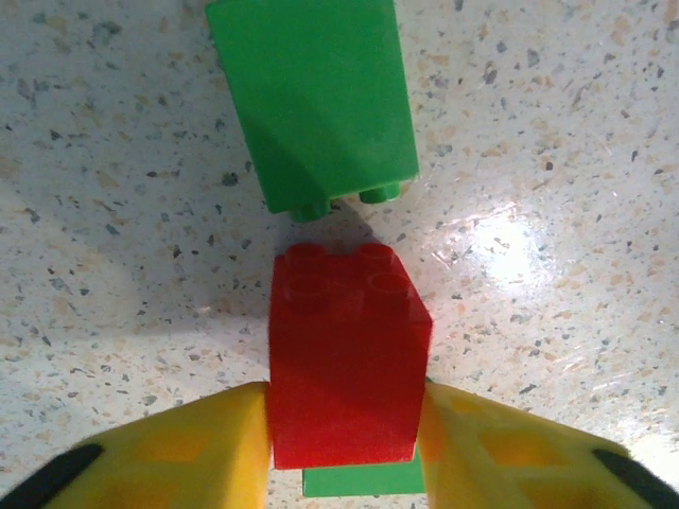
Query: Which is safer from a crop that removes the bottom part of the photo, the red lego located at (345, 355) or the green lego located at (318, 101)? Answer in JSON.
Result: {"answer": "the green lego"}
Query: Would the green lego located at (318, 101) have a bigger row number than the red lego located at (345, 355) in an image array where row 0 is the top? Answer in JSON.
Result: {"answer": "no"}
